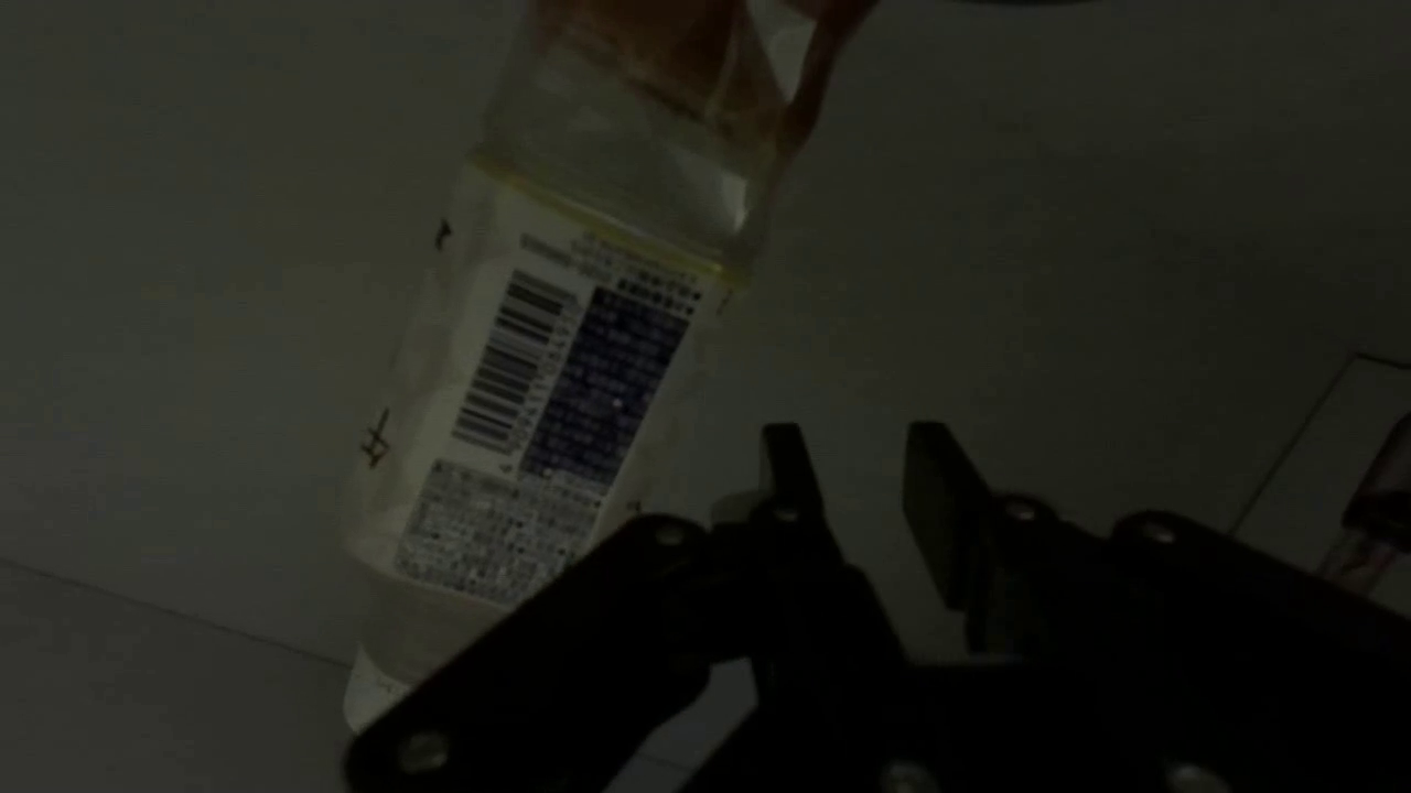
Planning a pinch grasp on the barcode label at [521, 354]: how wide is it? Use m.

Around 0.012 meters across.

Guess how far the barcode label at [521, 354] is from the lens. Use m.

0.152 meters or so.

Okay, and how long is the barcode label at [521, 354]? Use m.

It comes to about 0.035 meters.

